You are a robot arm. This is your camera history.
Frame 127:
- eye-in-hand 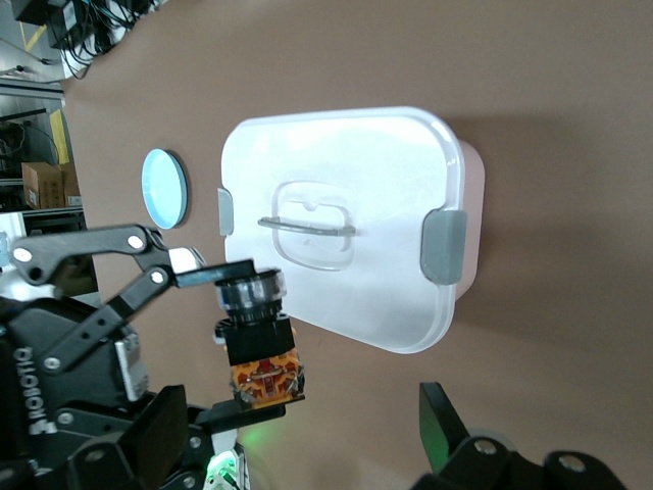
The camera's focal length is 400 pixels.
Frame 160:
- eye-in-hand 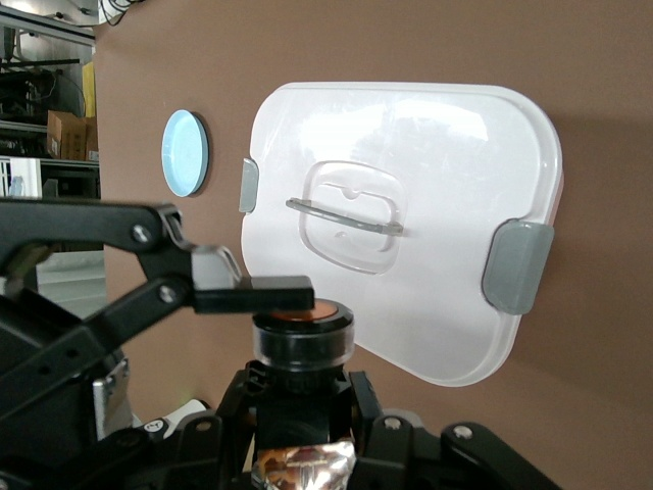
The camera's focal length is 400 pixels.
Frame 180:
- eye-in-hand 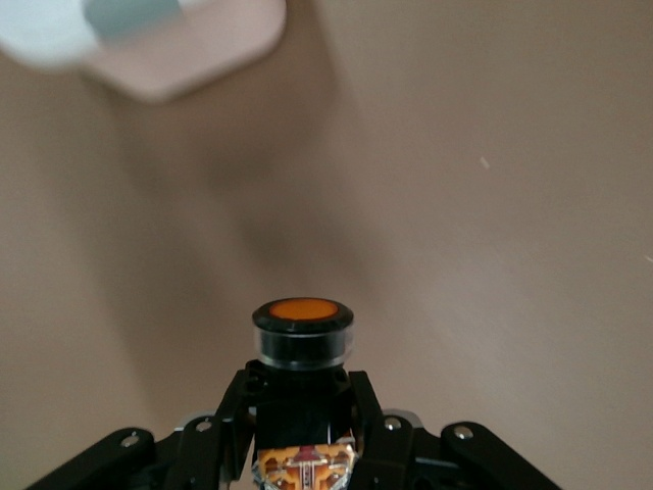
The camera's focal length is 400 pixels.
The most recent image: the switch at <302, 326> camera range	14 cm.
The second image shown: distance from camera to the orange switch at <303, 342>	12 cm.
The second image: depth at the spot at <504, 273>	28 cm.
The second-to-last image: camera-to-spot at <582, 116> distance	37 cm.
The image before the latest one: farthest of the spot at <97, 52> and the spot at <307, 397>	The spot at <97, 52>.
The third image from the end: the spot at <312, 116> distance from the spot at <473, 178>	18 cm.
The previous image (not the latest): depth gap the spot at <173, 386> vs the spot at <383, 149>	70 cm.
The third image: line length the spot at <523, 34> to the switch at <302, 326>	38 cm.
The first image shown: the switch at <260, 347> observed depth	21 cm.
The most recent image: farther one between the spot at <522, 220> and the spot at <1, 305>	The spot at <1, 305>.
